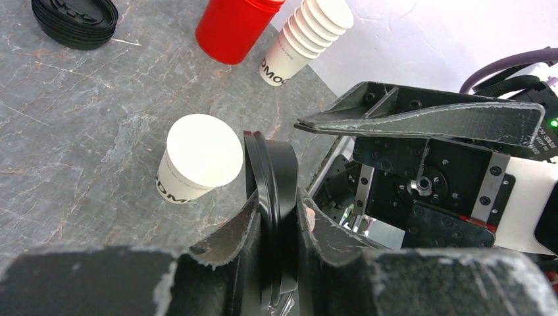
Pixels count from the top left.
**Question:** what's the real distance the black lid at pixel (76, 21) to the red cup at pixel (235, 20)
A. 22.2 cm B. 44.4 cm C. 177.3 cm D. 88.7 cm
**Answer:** A

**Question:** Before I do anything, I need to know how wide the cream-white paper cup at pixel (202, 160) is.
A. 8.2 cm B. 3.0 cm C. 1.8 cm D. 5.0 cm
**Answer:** A

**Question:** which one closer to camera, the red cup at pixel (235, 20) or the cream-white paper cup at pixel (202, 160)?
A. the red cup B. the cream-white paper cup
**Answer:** B

